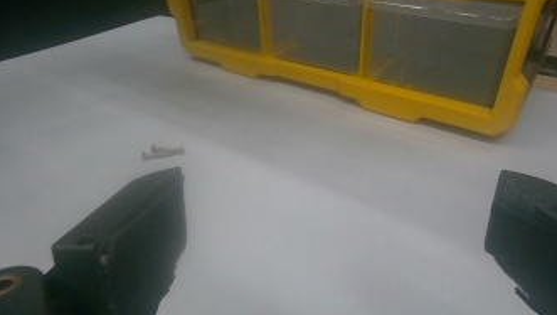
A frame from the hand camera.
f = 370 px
**Question:** I want to know how far the white tabletop sheet @ (297, 219) is from the camera. A rough figure will do. Say it as you would aloud.
**Answer:** Twenty-four centimetres

**Question:** From the camera, how far is pixel (138, 39)? A rough figure will do. Say it as you would aloud.
**Answer:** Fifty-eight centimetres

**Question:** How far are the white tabletop sheet @ (297, 219) and pixel (199, 120) from each other? A rough figure will do. Say it as you would aloud.
**Answer:** Seventeen centimetres

**Question:** Please identify which of pixel (525, 266) and pixel (487, 93) is nearest the camera.
**Answer:** Pixel (525, 266)

**Question:** distance camera pixel (105, 223)
A rough figure will do. Say it as you would aloud.
**Answer:** Seven centimetres

**Question:** Need depth of pixel (199, 120) from the camera. A rough figure will do. Say it as you would aloud.
**Answer:** Thirty-six centimetres

**Question:** I wonder if pixel (32, 196) is further away from the camera than pixel (142, 149). Write 1 for yes and 0 for no.
**Answer:** 0

